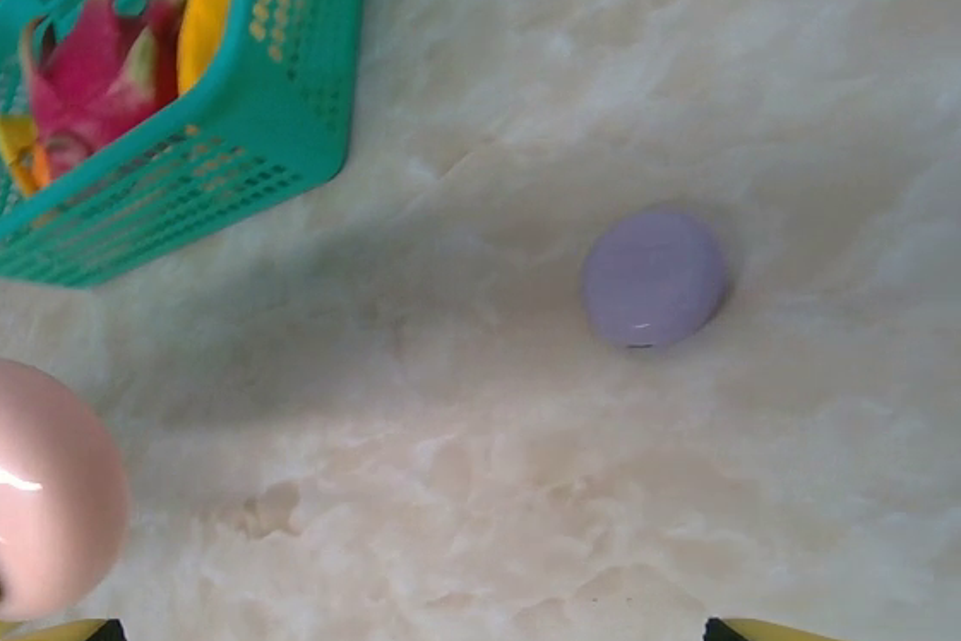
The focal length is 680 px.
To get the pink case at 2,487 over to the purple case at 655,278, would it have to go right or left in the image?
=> right
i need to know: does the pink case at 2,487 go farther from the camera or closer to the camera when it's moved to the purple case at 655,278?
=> farther
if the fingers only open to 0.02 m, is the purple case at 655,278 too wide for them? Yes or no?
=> yes
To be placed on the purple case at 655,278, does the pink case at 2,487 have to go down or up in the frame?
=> up
